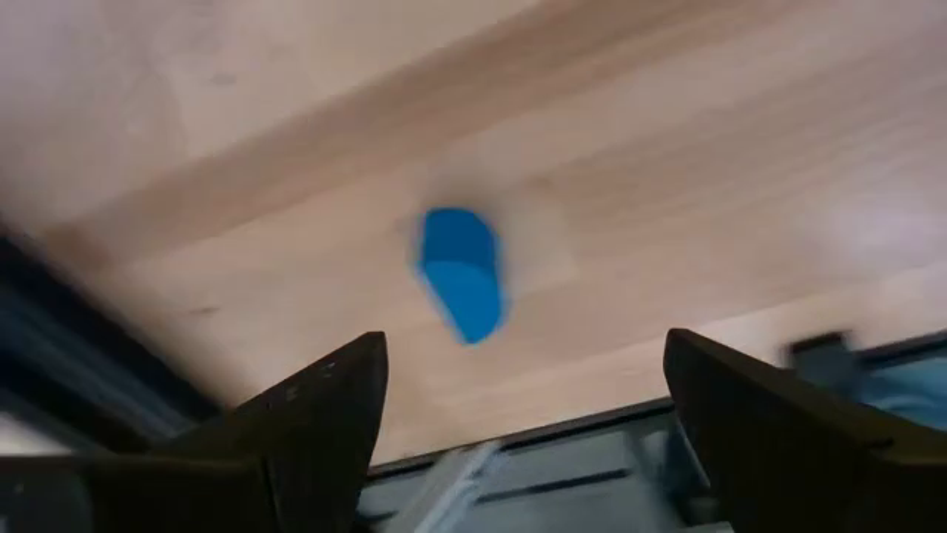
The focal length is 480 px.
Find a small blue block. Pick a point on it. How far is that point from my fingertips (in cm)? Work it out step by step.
Where the fingertips would meet: pixel (521, 355), depth ~ 11.0 cm
Small blue block: pixel (462, 277), depth ~ 15.4 cm
Ahead = object depth - fingertip depth = 15.4 - 11.0 = 4.4 cm
Right of the fingertips ~ -1.5 cm
Down from the fingertips ~ -1.7 cm
Straight-line distance = sqrt(ahead**2 + right**2 + down**2) = sqrt(4.4**2 + (-1.5)**2 + (-1.7)**2) = 4.9 cm
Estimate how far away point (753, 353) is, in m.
0.223
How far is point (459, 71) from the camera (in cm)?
13.9
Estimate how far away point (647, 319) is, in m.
0.208
